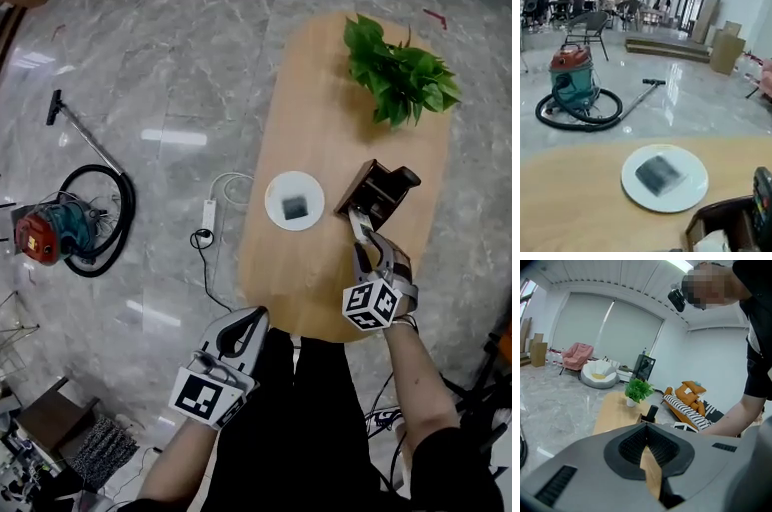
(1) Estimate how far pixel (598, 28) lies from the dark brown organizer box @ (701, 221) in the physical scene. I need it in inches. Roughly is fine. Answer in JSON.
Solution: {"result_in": 99}
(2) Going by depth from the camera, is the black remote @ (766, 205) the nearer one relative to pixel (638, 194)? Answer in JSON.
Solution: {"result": true}
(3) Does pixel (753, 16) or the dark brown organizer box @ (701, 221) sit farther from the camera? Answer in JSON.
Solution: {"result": "pixel (753, 16)"}
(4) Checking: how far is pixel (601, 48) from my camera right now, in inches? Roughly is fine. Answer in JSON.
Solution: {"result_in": 127}
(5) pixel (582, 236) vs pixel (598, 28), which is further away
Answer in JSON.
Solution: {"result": "pixel (598, 28)"}
